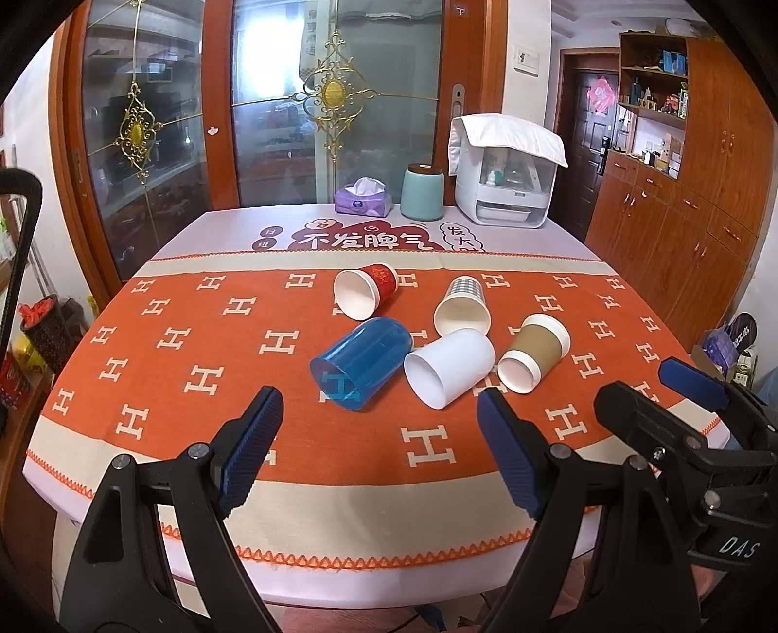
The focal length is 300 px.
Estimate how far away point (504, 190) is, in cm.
69.3
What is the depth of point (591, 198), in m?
2.518
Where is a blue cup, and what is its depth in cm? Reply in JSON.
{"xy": [362, 369], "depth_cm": 29.0}
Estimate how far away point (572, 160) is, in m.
2.766
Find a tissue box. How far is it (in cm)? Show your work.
Pixel: (362, 200)
Endpoints: (335, 194), (391, 199)
Size in the image = sqrt((391 - 335)^2 + (199 - 194)^2) = 56 px
Real size: about 15.0 cm
Distance = focal length * real size / size in the image = 300 * 15.0 / 56 = 80.4 cm
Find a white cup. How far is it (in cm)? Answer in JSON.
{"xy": [449, 372], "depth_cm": 29.5}
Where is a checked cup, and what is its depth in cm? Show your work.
Pixel: (462, 306)
Endpoints: (436, 307), (486, 304)
Size in the image = sqrt((486 - 436)^2 + (307 - 304)^2) = 50 px
Real size: about 6.4 cm
Distance = focal length * real size / size in the image = 300 * 6.4 / 50 = 38.4 cm
